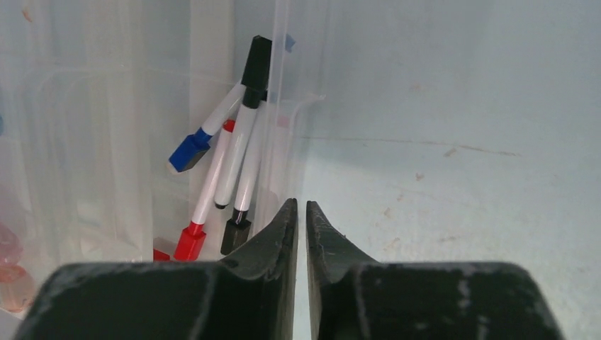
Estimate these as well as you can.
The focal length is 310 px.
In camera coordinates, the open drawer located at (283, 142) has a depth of 7 in.
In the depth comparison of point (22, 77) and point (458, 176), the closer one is point (458, 176).
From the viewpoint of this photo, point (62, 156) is 10 in away.
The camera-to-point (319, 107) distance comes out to 7 in.
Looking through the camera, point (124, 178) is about 9 in away.
